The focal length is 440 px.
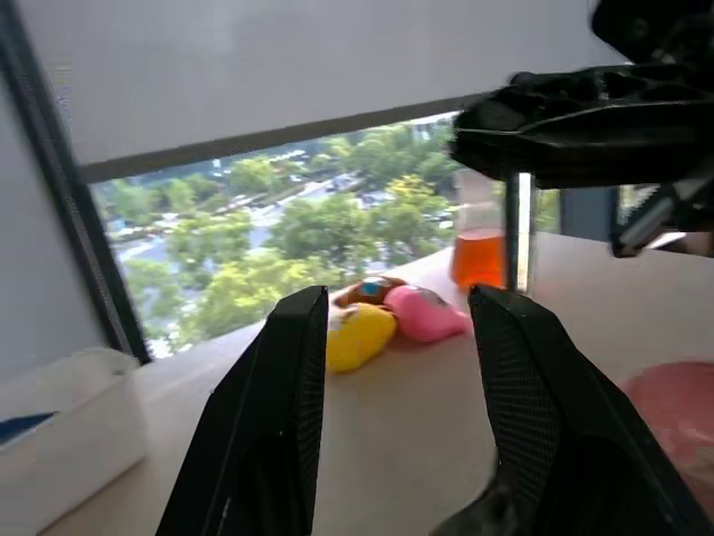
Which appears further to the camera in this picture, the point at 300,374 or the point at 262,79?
the point at 262,79

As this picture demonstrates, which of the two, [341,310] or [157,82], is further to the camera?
[157,82]

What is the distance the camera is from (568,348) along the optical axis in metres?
0.07

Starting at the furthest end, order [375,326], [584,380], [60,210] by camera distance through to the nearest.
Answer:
[60,210] > [375,326] > [584,380]

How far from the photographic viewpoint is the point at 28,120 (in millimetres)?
632

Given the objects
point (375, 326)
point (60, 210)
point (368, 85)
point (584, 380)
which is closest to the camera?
point (584, 380)

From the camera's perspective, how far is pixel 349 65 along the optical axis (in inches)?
35.41

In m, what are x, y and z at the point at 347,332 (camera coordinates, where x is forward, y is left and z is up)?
(0.456, 0.019, -0.068)

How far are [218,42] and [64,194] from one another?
36.2cm

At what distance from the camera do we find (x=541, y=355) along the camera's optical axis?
6.9 cm

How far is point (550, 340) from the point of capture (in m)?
0.07

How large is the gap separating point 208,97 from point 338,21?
298mm

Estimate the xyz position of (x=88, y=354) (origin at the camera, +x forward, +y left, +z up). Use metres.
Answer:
(0.389, 0.247, -0.079)

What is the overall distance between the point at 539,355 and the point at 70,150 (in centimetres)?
79.3

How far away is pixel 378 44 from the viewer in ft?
3.01

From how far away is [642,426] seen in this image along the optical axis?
0.203 ft

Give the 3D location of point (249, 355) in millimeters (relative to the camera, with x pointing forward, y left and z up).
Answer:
(72, 19, -15)

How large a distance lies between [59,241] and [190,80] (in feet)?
1.12

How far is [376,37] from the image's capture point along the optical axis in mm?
912

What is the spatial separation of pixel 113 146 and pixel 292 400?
0.79 m

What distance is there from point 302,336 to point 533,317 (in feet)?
0.13

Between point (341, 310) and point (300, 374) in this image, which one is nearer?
point (300, 374)

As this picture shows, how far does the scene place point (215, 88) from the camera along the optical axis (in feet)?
2.60
